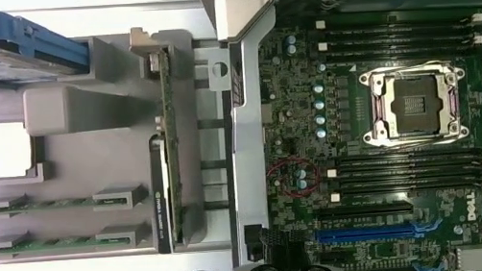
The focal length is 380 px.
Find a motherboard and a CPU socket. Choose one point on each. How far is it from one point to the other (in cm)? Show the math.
Motherboard: at (395, 112), depth ≈ 35.6 cm
CPU socket: at (416, 110), depth ≈ 35.6 cm
Offset across the image ≈ 2.0 cm
Depth offset = 35.6 - 35.6 = 0.0 cm
Total distance = sqrt(offset across the image^2 + depth offset^2) = sqrt(2.0^2 + 0.0^2) = 2.0 cm
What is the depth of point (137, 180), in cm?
36.0
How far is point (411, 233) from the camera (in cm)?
34.7
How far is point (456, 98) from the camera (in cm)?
35.5
